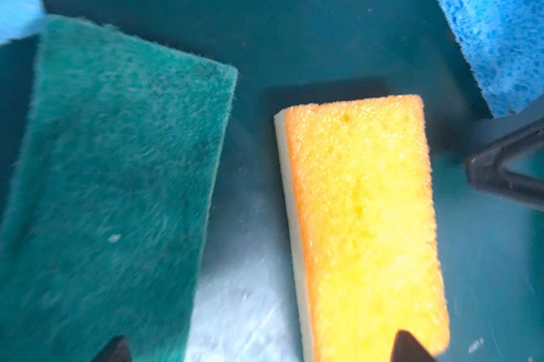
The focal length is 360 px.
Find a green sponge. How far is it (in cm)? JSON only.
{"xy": [99, 239], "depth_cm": 12.5}
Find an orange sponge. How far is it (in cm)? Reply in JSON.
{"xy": [353, 149], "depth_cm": 15.5}
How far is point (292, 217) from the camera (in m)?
0.155
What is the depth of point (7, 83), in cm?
13.6
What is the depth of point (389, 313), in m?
0.158
